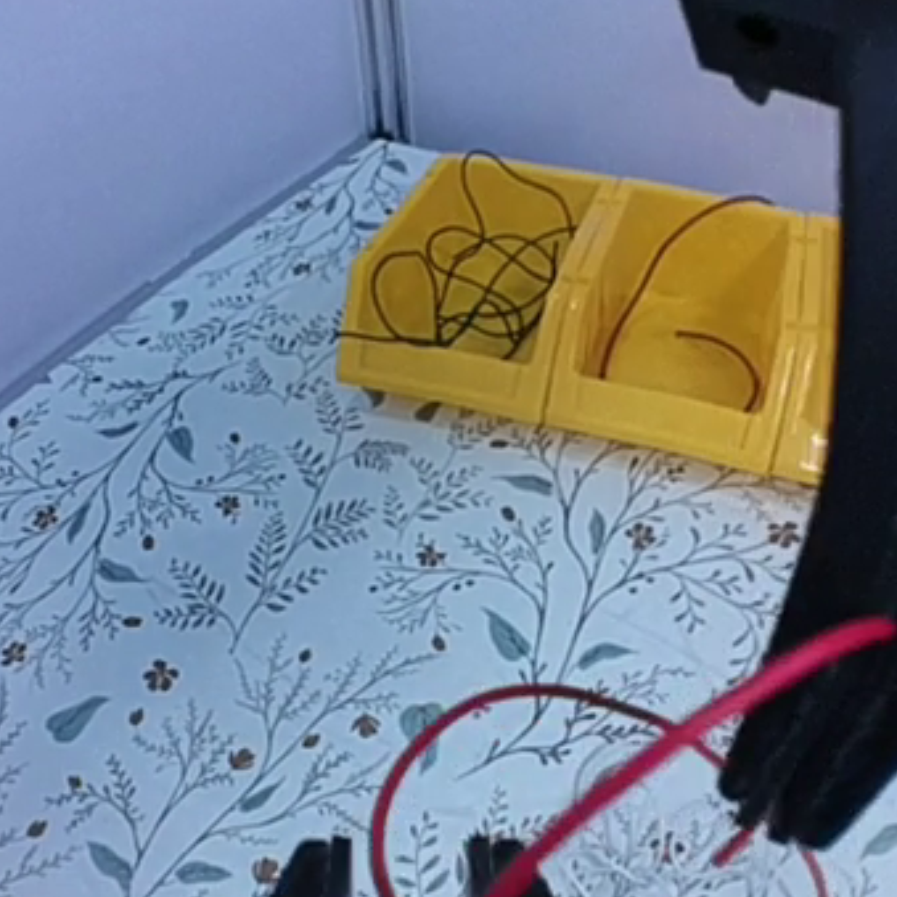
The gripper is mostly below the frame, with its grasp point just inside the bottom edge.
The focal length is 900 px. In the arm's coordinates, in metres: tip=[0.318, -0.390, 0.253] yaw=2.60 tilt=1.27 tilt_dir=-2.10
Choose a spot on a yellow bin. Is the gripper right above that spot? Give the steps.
Yellow bin: pixel (395, 297)
Going straight down, the gripper lands: below the image
Gap right in the image ≈ -0.018 m
Gap up in the image ≈ 0.401 m
Image right, in the arm's axes = (cos(yaw), sin(yaw)) = (cos(2.60), sin(2.60)) = (-0.857, 0.516)
Image up, in the arm's axes = (-sin(yaw), cos(yaw)) = (-0.516, -0.857)
Move = gap right × image right + gap up × image up = -0.018 × (-0.857, 0.516) + 0.401 × (-0.516, -0.857) = (-0.191, -0.353) m
Goal = tip + move = (0.318, -0.390) + (-0.191, -0.353) = (0.127, -0.743) m
Length of the move = √((-0.191)² + (-0.353)²) = 0.401 m
Lined up (within 0.02 m)? 0.401 ≥ 0.02, so no
